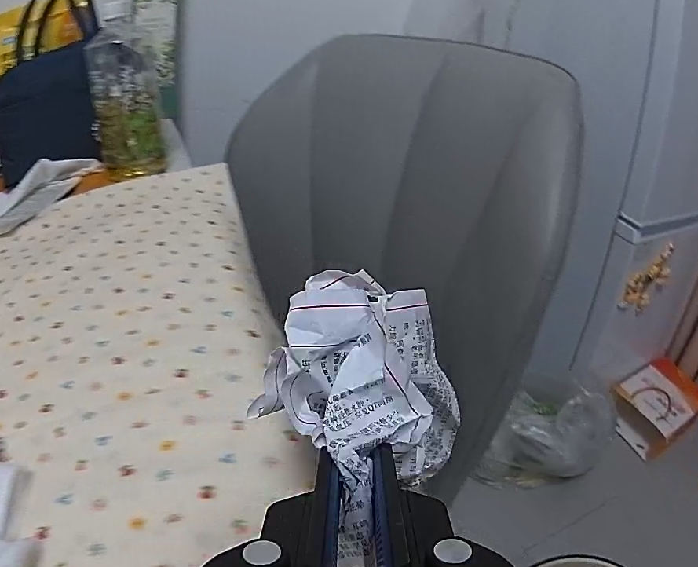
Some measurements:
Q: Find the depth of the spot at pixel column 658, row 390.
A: That's 1.071 m.
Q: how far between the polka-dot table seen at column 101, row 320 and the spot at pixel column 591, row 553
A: Close to 1.019 m.
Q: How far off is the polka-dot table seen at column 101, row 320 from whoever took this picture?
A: I'd estimate 0.314 m.
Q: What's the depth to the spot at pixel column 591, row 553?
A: Roughly 0.819 m.
